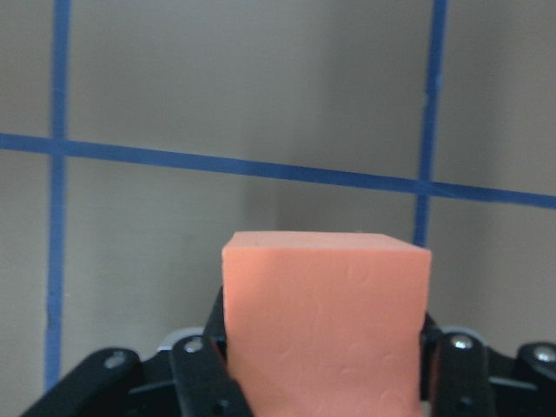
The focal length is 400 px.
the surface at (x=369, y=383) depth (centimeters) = 12
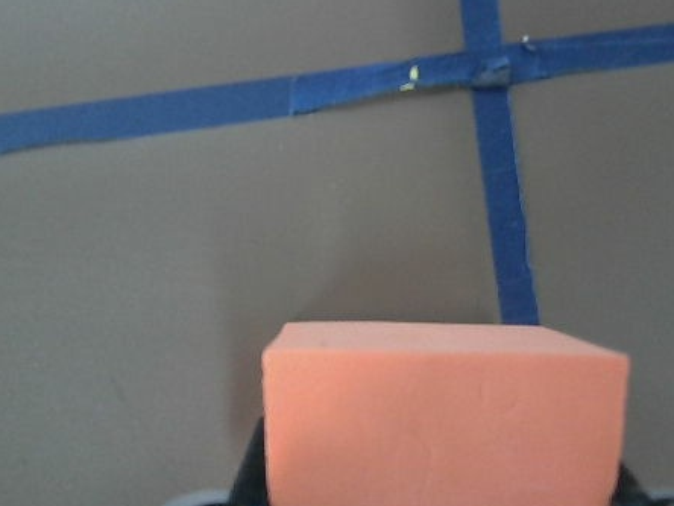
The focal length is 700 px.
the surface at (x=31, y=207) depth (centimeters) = 18
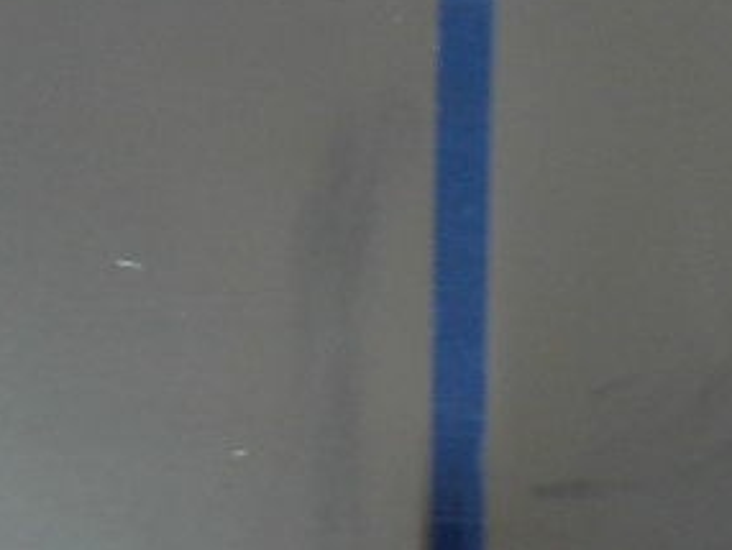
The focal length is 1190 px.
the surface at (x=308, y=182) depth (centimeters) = 22
